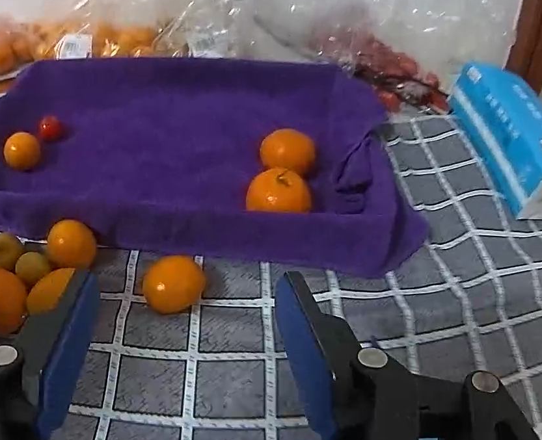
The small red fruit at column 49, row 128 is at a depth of 30.1 cm.
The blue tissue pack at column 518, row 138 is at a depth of 29.0 cm.
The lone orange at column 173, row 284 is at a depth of 21.5 cm.
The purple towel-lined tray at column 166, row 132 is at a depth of 33.5 cm.
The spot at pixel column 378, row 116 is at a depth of 33.4 cm.
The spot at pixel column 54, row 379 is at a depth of 6.8 cm.
